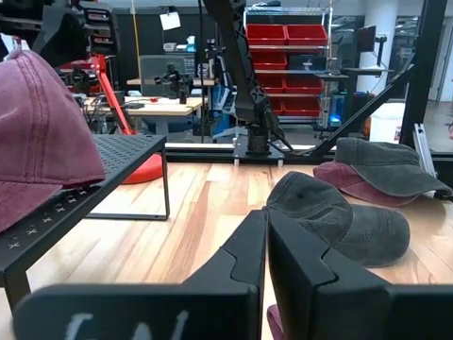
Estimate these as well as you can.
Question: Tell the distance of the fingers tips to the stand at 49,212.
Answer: Around 0.195 m

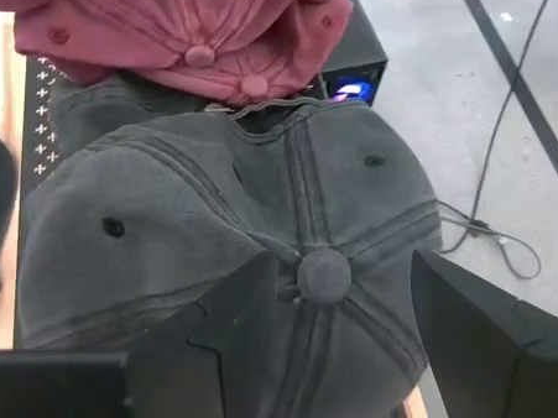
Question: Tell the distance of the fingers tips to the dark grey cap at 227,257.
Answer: Around 0.046 m

